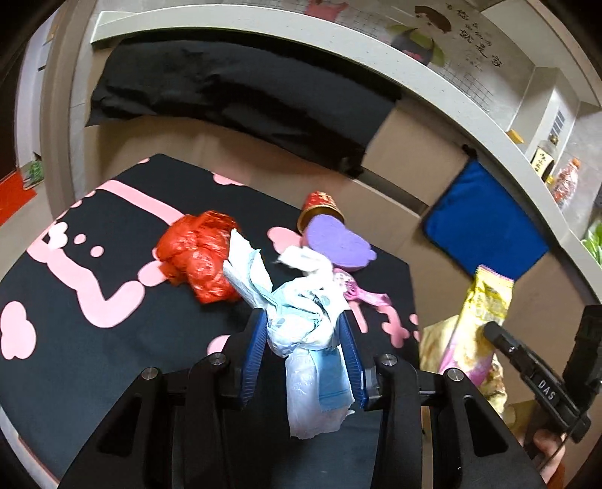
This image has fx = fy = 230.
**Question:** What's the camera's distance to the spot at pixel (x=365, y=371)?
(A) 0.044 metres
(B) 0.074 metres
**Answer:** B

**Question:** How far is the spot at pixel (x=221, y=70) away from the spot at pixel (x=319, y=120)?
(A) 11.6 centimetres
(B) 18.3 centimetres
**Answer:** B

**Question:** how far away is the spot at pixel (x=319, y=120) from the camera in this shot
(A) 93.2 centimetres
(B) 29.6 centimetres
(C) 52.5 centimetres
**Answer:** B

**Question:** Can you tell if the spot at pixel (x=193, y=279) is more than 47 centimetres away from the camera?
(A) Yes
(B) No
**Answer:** B

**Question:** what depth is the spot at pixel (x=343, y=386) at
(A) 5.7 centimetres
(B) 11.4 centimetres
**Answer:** B

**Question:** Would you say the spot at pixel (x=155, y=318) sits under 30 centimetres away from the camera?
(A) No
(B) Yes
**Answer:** B

